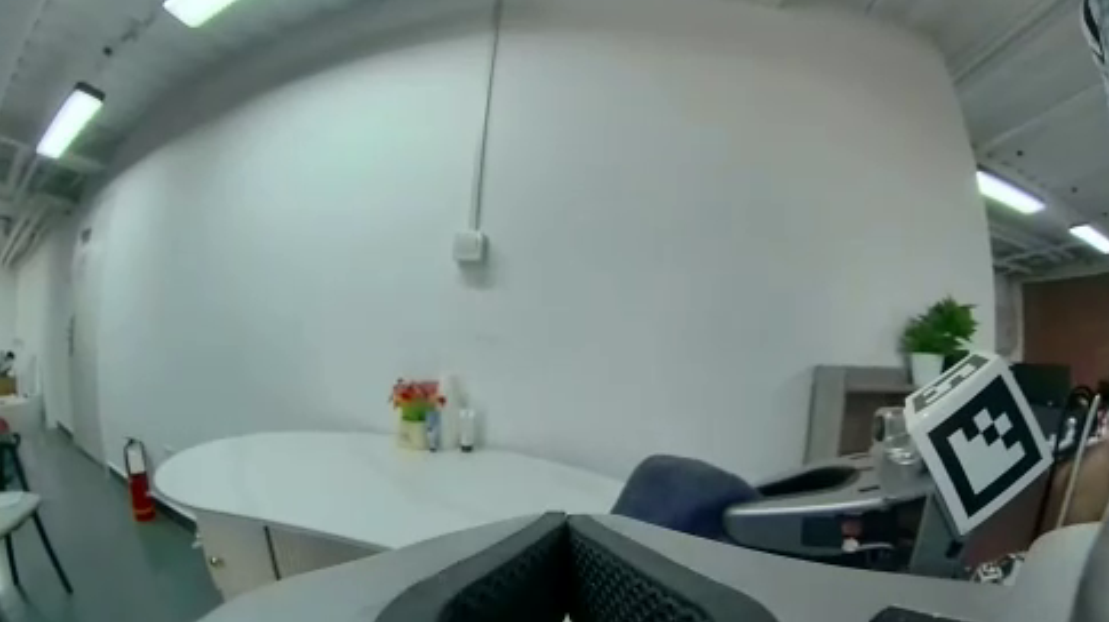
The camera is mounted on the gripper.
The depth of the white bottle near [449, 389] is 0.926m.
